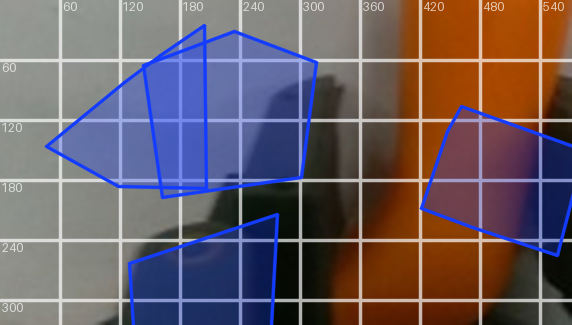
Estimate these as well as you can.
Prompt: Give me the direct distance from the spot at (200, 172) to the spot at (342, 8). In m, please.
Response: 0.033m

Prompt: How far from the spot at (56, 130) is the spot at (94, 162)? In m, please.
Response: 0.008m

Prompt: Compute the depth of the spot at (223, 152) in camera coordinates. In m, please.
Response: 0.109m

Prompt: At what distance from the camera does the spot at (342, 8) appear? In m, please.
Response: 0.102m

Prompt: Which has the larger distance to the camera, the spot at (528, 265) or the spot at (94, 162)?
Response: The spot at (94, 162)

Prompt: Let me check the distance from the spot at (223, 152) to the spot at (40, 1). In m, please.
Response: 0.035m

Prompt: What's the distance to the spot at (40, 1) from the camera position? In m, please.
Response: 0.107m

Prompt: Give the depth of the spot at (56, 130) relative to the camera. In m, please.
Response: 0.112m

